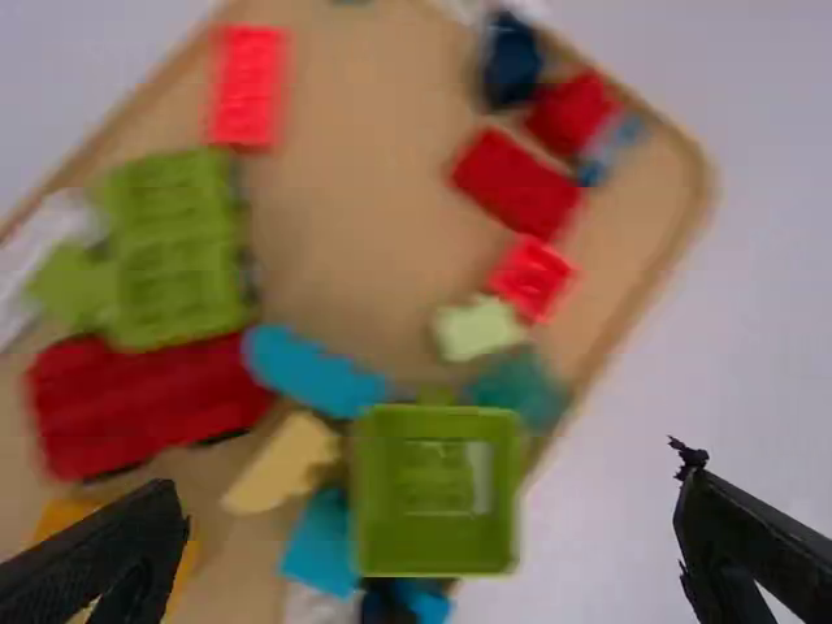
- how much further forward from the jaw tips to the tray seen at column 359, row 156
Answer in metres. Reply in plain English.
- Still 0.204 metres.
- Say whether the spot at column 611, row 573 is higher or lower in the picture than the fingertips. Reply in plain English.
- In the picture, the spot at column 611, row 573 appears lower than the fingertips.
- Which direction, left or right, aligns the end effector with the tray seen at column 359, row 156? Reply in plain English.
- Left, judging by the image.
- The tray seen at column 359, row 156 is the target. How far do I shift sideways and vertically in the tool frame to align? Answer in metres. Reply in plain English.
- It's 0.036 metres left and 0.031 metres up.
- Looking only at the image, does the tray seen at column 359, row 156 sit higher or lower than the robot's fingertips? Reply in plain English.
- The tray seen at column 359, row 156 is higher in the image.
